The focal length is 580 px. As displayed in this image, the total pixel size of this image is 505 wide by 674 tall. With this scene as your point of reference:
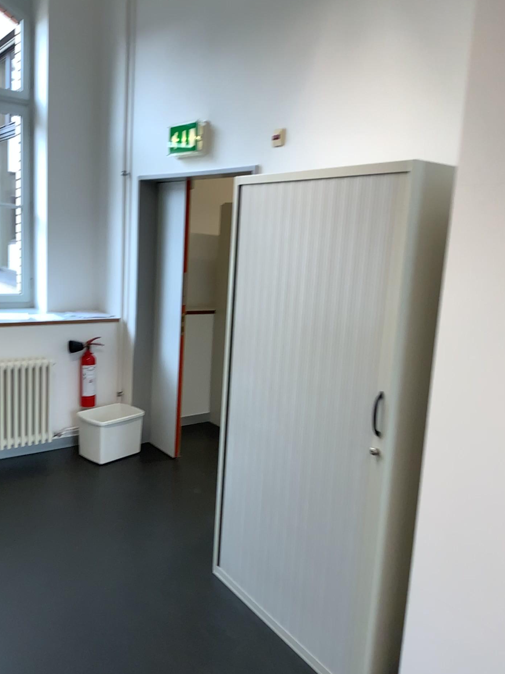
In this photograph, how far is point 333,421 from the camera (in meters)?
2.09

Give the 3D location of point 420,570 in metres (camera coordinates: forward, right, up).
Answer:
(1.82, 0.53, -0.73)

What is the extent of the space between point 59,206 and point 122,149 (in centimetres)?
67

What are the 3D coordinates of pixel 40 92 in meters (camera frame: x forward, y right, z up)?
(4.31, -1.59, 1.83)

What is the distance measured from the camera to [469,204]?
5.31 ft

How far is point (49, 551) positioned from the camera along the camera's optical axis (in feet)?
9.57

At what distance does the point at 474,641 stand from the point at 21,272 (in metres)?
4.19

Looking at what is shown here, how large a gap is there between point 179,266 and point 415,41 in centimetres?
221

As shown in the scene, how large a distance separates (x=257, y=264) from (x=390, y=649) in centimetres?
154

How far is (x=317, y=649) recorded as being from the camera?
224 centimetres

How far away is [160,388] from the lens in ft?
14.0

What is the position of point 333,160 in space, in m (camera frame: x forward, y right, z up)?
(2.67, 0.38, 0.82)

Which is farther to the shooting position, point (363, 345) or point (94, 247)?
point (94, 247)

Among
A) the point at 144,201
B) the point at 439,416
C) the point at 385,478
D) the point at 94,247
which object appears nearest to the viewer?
the point at 439,416

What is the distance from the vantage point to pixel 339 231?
2018 millimetres

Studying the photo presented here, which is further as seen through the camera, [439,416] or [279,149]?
[279,149]

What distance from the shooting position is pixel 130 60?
4164mm

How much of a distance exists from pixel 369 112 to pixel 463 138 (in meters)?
0.98

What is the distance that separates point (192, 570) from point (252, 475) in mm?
670

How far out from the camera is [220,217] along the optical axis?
4697 mm

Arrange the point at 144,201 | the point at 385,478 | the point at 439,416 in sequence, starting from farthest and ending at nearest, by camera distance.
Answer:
the point at 144,201, the point at 385,478, the point at 439,416

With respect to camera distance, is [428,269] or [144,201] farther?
[144,201]

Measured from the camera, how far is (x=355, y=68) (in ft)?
8.34
